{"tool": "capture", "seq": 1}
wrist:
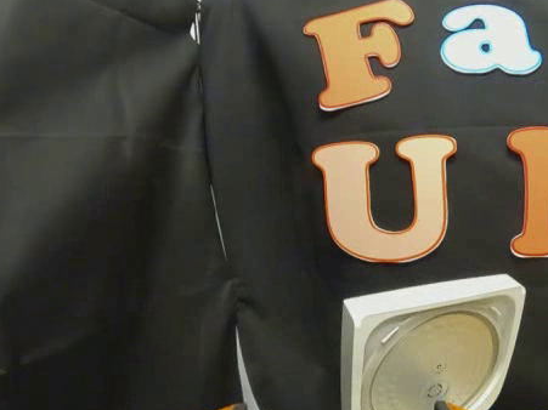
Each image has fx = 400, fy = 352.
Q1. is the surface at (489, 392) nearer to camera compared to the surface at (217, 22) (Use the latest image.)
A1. Yes

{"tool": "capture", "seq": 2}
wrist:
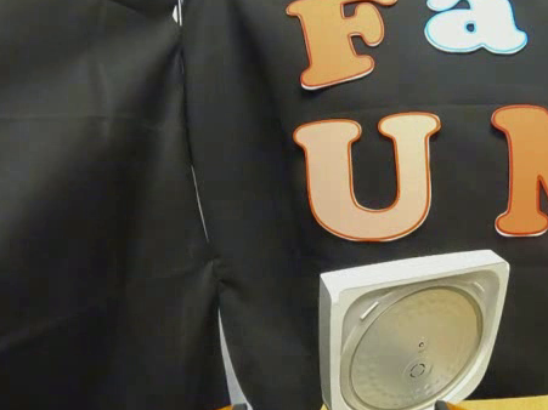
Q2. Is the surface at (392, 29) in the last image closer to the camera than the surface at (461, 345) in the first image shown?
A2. No

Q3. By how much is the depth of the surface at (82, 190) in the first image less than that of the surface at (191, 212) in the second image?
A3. 10.0 inches

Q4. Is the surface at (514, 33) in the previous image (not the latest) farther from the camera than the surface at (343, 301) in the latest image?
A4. Yes

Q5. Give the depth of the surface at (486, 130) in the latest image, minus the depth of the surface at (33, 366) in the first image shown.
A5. 7.6 inches

